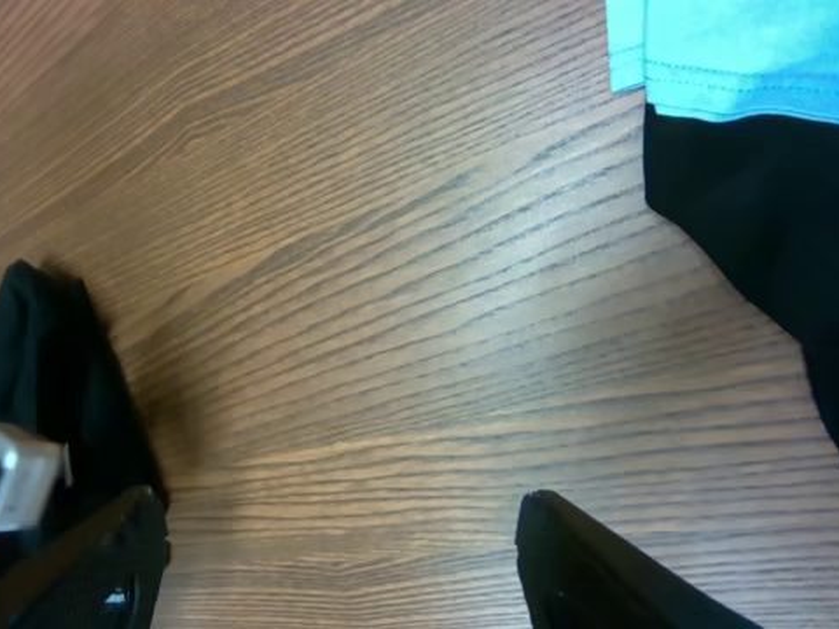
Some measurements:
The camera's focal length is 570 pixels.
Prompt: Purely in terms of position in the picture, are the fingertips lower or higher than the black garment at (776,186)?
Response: lower

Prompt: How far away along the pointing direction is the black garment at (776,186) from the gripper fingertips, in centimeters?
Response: approx. 13.6 cm

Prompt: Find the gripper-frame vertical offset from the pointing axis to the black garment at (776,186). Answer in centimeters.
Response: up by 2.8 cm

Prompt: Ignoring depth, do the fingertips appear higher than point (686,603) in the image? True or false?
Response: true

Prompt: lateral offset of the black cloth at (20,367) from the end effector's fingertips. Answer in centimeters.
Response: left by 23.8 cm

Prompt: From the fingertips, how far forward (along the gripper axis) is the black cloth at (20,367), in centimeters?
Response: approx. 28.9 cm

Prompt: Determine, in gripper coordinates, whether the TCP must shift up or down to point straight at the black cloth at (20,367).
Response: down

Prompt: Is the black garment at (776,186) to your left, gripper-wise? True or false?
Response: false

